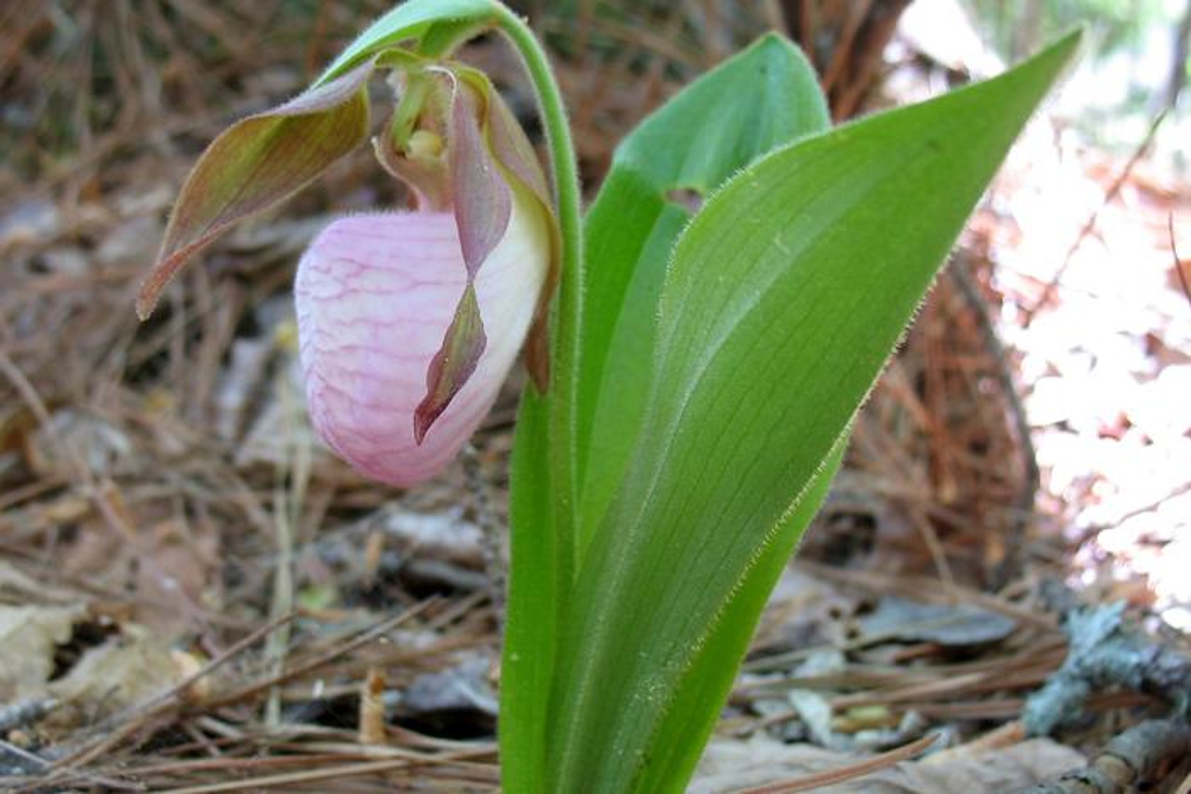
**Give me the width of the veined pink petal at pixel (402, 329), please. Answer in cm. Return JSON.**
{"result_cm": 3.6}

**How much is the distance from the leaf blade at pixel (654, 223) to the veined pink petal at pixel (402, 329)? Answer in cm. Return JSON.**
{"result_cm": 6.3}

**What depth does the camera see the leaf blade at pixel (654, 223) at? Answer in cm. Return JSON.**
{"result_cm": 34.4}

